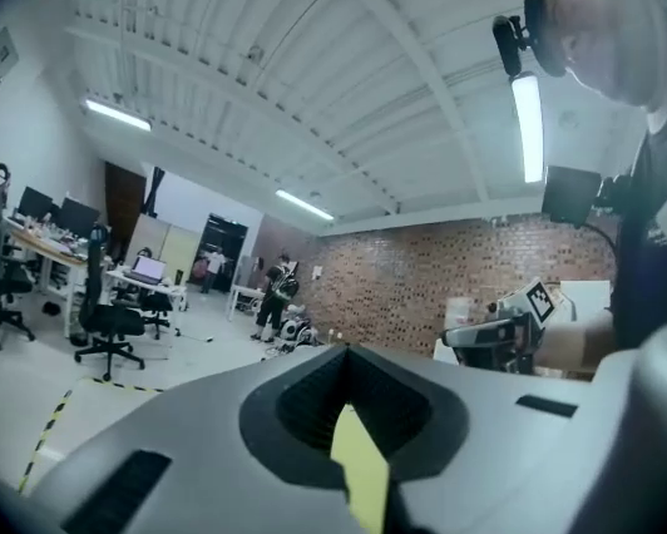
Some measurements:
The camera depth at pixel column 300, row 137 is 1.93 m.
Pixel column 462, row 171 sits 1.98 m from the camera.
Of the two, pixel column 477, row 311 and pixel column 322, row 290, the farther is pixel column 322, row 290.
As the crow flies, pixel column 300, row 196 to pixel column 290, row 214 is 0.63 m.
Between pixel column 290, row 214 and pixel column 212, row 182, the object deeper in the scene is pixel column 290, row 214.
Looking through the camera, pixel column 300, row 196 is about 3.85 m away.
